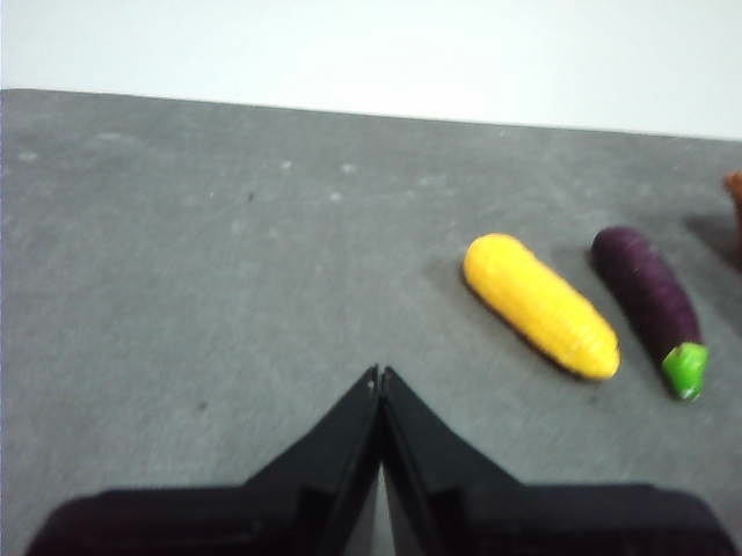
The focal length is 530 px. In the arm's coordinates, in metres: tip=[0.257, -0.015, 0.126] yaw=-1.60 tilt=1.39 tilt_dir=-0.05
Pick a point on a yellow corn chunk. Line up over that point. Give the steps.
Yellow corn chunk: at (516, 284)
Spot straight below the gripper: below the image
Error right in the image ≈ 0.098 m
Error up in the image ≈ 0.193 m
Image right, in the arm's axes = (cos(yaw), sin(yaw)) = (cos(-1.60), sin(-1.60)) = (-0.029, -1.000)
Image up, in the arm's axes = (-sin(yaw), cos(yaw)) = (1.000, -0.029)
Move = error right * image right + error up * image up = 0.098 * (-0.029, -1.000) + 0.193 * (1.000, -0.029) = (0.190, -0.104) m
New position = tip + move = (0.257, -0.015) + (0.190, -0.104) = (0.447, -0.119) m
Distance to move = sqrt(0.190^2 + (-0.104)^2) = 0.217 m
Lined up to begin with (within 0.02 m)? 0.217 >= 0.02, so no
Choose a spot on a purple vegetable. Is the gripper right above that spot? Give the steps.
Purple vegetable: at (630, 263)
Spot straight below the gripper: below the image
Error right in the image ≈ 0.194 m
Error up in the image ≈ 0.239 m
Image right, in the arm's axes = (cos(yaw), sin(yaw)) = (cos(-1.60), sin(-1.60)) = (-0.029, -1.000)
Image up, in the arm's axes = (-sin(yaw), cos(yaw)) = (1.000, -0.029)
Move = error right * image right + error up * image up = 0.194 * (-0.029, -1.000) + 0.239 * (1.000, -0.029) = (0.233, -0.201) m
New position = tip + move = (0.257, -0.015) + (0.233, -0.201) = (0.490, -0.216) m
Distance to move = sqrt(0.233^2 + (-0.201)^2) = 0.308 m
Lined up (within 0.02 m)? 0.308 >= 0.02, so no
